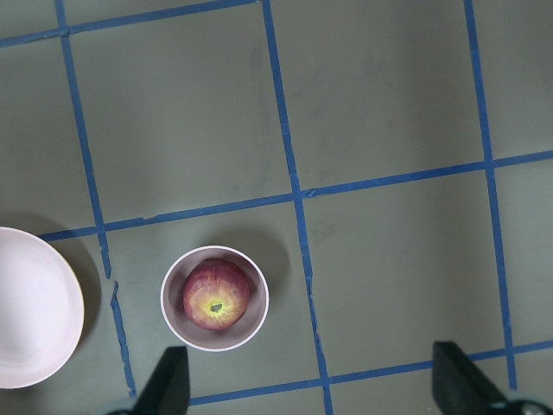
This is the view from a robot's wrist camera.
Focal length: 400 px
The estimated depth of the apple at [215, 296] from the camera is 43.5 centimeters.
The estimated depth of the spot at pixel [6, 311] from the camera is 49.4 centimeters.
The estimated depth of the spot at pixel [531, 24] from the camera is 47.2 centimeters.
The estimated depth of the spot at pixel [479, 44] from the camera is 47.5 centimeters.
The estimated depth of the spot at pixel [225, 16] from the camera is 47.2 centimeters.
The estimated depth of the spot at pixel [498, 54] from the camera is 47.5 centimeters.
